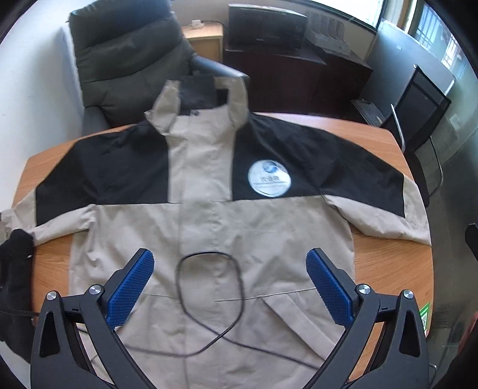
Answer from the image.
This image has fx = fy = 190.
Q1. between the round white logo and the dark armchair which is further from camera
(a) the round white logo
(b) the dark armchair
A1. b

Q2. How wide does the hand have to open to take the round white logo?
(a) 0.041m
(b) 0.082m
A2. b

